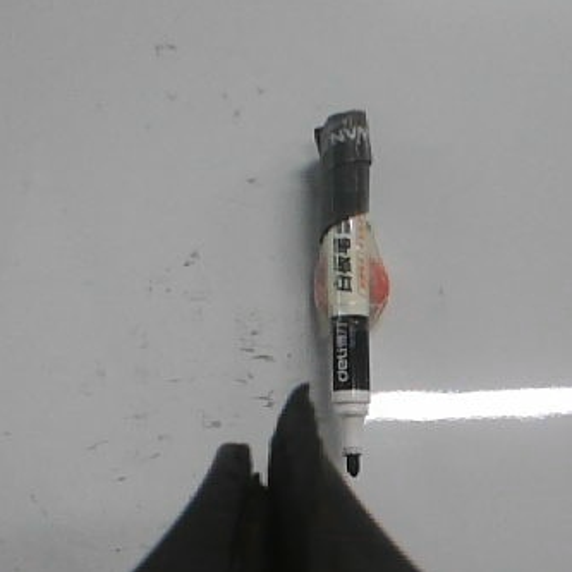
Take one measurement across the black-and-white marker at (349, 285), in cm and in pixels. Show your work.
Physical size ≈ 13.6 cm
Edge pixels: (342, 114), (357, 471)
Apparent size = √((357 - 342)² + (471 - 114)²) = 357 px
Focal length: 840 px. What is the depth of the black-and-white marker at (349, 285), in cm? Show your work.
Depth = focal length × physical size / apparent size = 840 × 13.6 / 357 = 32.0 cm
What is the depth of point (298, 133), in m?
0.353
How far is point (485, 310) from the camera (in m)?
0.337
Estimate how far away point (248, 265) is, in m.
0.343
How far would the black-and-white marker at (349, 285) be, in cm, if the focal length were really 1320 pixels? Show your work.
Depth = focal length × physical size / apparent size = 1320 × 13.6 / 357 = 50.3 cm
